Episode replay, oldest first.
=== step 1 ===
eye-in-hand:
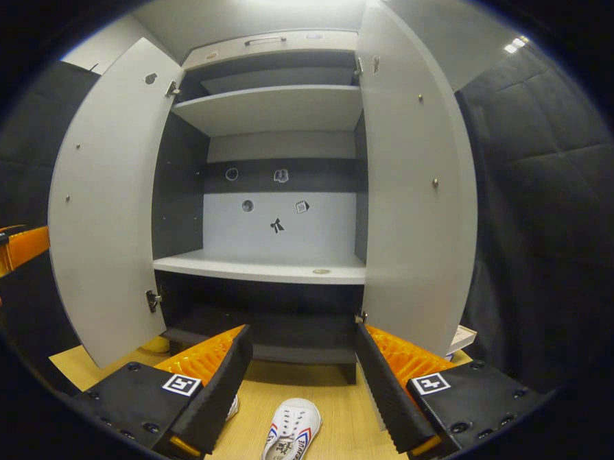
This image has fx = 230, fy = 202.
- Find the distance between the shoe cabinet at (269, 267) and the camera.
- 18.3 inches
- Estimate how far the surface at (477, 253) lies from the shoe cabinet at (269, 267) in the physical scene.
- 37.6 inches
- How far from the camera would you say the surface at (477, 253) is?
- 31.6 inches
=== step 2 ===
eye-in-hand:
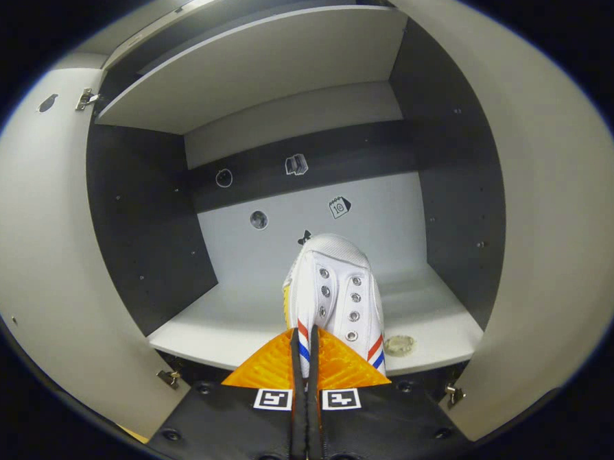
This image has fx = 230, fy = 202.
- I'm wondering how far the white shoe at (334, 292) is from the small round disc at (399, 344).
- 5.7 inches
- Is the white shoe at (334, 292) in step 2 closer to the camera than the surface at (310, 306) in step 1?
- yes
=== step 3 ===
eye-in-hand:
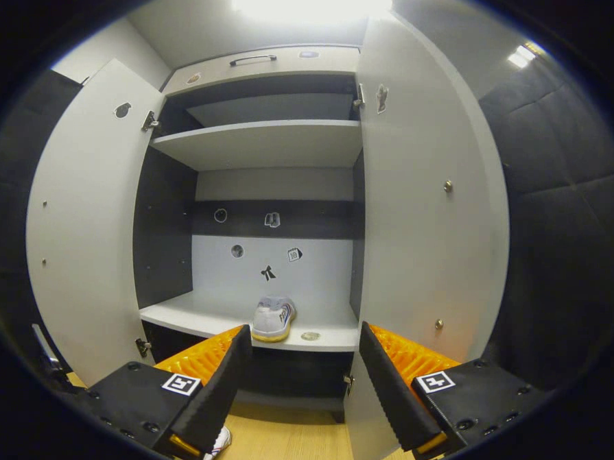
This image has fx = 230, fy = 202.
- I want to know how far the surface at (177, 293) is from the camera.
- 20.5 inches
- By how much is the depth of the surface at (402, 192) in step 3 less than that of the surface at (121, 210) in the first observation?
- 4.2 inches
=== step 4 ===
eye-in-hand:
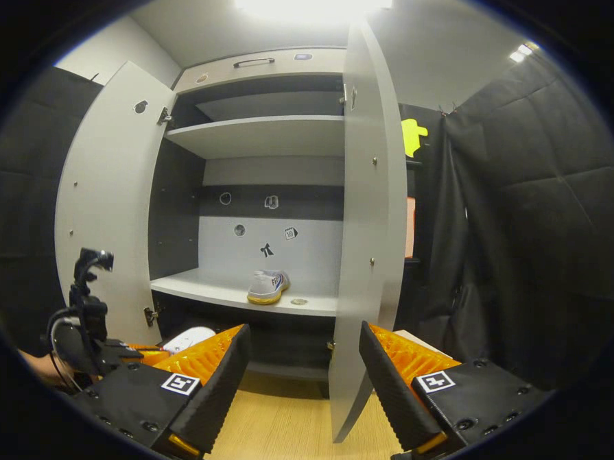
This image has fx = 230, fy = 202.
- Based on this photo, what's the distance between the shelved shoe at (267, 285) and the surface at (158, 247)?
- 13.0 inches
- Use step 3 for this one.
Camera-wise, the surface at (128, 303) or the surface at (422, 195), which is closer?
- the surface at (422, 195)
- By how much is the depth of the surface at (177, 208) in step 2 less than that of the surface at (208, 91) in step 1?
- 4.3 inches
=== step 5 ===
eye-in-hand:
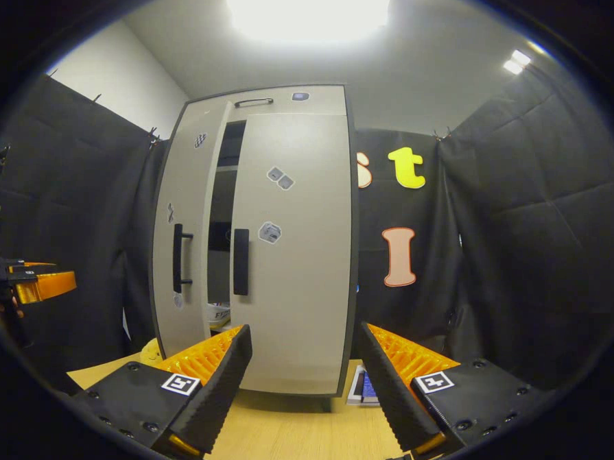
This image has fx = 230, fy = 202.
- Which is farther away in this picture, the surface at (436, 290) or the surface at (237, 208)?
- the surface at (436, 290)
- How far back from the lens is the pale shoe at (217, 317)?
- 17.4 inches
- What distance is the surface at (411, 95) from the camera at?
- 52.7 inches
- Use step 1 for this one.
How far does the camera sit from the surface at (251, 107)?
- 18.0 inches
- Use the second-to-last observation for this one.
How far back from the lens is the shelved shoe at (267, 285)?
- 16.3 inches
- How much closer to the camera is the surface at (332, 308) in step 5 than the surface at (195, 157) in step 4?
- 7.5 inches
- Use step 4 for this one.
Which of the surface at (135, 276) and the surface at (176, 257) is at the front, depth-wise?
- the surface at (135, 276)
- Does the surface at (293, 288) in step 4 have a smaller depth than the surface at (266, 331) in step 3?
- no
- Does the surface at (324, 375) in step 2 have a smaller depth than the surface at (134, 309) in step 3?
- yes
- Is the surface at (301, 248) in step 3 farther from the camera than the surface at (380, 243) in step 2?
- yes
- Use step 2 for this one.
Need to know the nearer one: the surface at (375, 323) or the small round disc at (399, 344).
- the surface at (375, 323)
